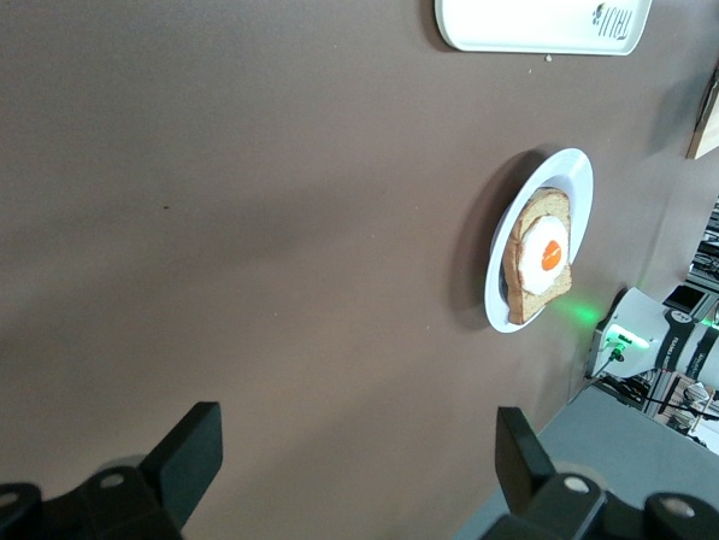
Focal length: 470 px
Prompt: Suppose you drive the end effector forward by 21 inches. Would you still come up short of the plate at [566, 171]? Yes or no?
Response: no

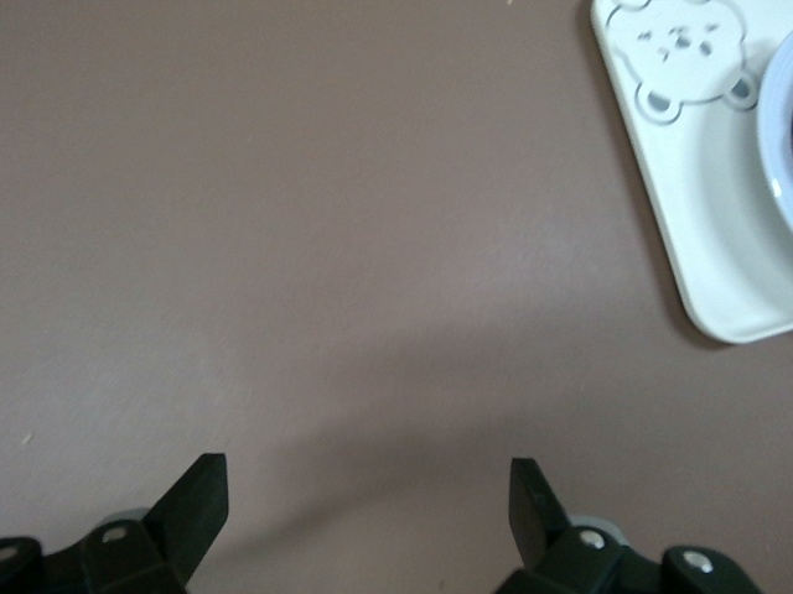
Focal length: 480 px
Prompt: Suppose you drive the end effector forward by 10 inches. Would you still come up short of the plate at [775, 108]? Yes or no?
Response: no

